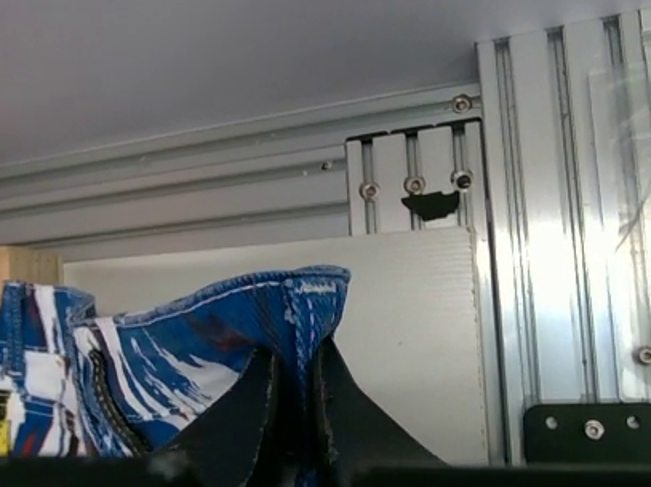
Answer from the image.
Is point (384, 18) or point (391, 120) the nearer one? point (384, 18)
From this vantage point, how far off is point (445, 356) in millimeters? 364
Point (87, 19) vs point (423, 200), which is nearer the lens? point (87, 19)
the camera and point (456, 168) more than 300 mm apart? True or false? true
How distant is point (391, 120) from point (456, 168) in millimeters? 64
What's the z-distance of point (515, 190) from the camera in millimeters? 367
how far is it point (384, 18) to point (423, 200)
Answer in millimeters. 111
